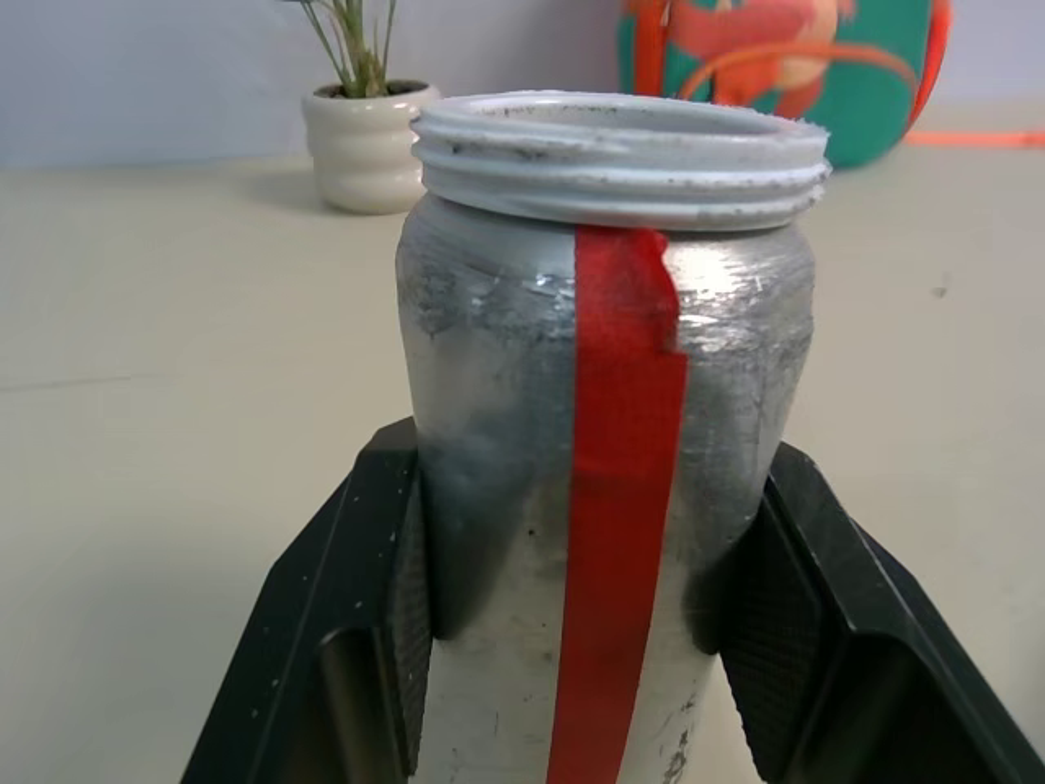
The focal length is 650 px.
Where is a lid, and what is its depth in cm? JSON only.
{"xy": [596, 159], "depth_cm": 5.6}
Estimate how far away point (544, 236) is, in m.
0.058
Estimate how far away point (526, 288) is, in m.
0.058
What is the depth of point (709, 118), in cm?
7.4
